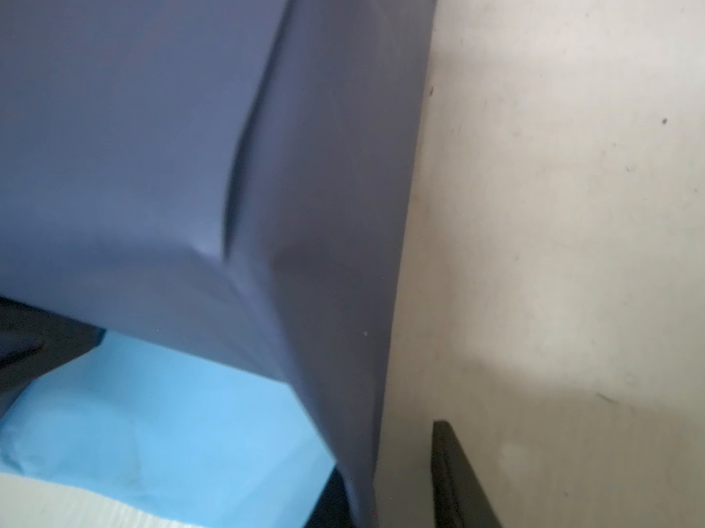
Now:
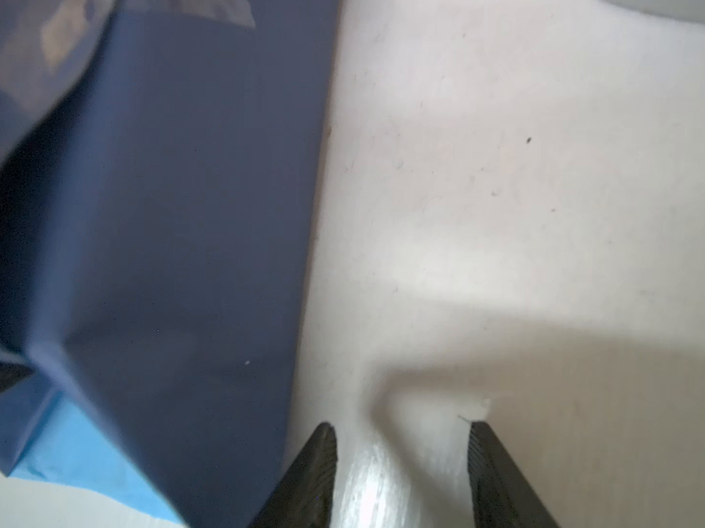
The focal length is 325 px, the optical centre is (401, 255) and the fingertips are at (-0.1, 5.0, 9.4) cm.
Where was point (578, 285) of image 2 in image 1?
out of view
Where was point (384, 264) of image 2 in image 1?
[502, 230]
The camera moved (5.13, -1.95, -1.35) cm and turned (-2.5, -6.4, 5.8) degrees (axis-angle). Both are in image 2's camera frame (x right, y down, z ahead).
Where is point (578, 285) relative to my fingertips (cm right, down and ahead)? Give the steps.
Match in image 1: out of view, so can't triangulate
Depth ≈ 9.6 cm
Right of the camera = (x − centre x) × depth ÷ focal length = (578 − 401) × 9.6 ÷ 325 = 5.2 cm
Down from the camera = (y − centre y) × depth ÷ focal length = (285 − 255) × 9.6 ÷ 325 = 0.9 cm
From the fingertips = (right, down, depth) − fingertips = (5.2, 0.9, 9.6) − (-0.1, 5.0, 9.4) = (5.3, -4.1, 0.2) cm
Would closing now pinch that exact spot? no
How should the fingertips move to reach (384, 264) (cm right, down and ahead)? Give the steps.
Match in image 1: (502, 230)
Lens distortion: small
With the camera's turn undone = (502, 230) rotated by (2.5, 6.4, -5.8) degrees = (540, 202)
Parallax in x = 540 − 384 = 156 px
Pixels from centre = 540 − 401 = 139 px
Depth = (focal length × move right − pixels from centre × move ahead) ÷ parallax = (325 × 5.13 − 139 × (-1.35)) ÷ 156 = (1667.25 − (-187.65)) ÷ 156 = 1854.9 ÷ 156 = 11.9 cm
Right of the camera = (x − centre x) × depth ÷ focal length = (384 − 401) × 11.9 ÷ 325 = -0.6 cm
Down from the camera = (y − centre y) × depth ÷ focal length = (264 − 255) × 11.9 ÷ 325 = 0.3 cm
From the fingertips = (right, down, depth) − fingertips = (-0.6, 0.3, 11.9) − (-0.1, 5.0, 9.4) = (-0.5, -4.7, 2.5) cm
Would closing now pinch that exact spot? no
